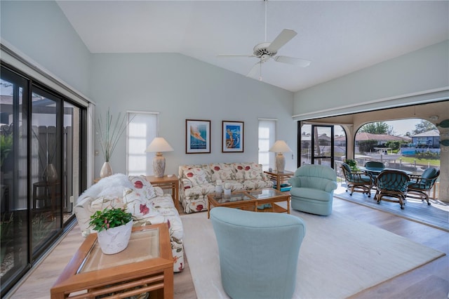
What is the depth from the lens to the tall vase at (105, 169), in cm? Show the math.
Edges: (106, 161), (106, 177)
Physical size across the view ≈ 29.4 cm
Size in the image = 177 - 161 = 16 px
Focal length ≈ 190 px
Distance from the camera = focal length · physical size / size in the image = 190 · 29.4 / 16 = 349.1 cm
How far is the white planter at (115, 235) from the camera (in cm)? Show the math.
Edges: (97, 239), (132, 227)
Physical size across the view ≈ 28.2 cm
Size in the image = √((132 - 97)² + (239 - 227)²) = 37 px
Distance from the camera = focal length · physical size / size in the image = 190 · 28.2 / 37 = 144.8 cm
